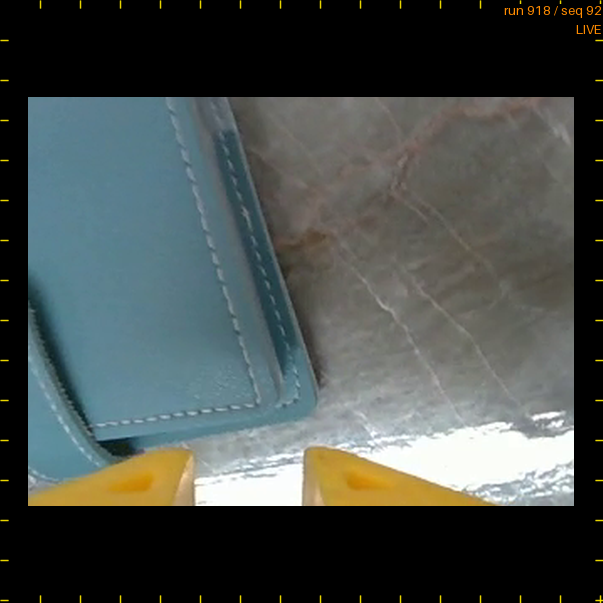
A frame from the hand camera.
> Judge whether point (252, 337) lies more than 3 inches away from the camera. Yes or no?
yes
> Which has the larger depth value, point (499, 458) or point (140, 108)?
point (499, 458)
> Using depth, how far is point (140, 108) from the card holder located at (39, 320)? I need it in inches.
1.8
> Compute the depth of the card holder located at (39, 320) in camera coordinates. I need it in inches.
4.9
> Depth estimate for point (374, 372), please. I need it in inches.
5.2
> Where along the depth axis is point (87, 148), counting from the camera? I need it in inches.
4.4
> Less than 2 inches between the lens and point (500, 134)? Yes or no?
no
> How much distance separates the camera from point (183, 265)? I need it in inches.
4.5
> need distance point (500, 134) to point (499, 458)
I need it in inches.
2.4
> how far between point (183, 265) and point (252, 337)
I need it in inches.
0.7
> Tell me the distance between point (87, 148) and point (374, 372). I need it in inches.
2.7
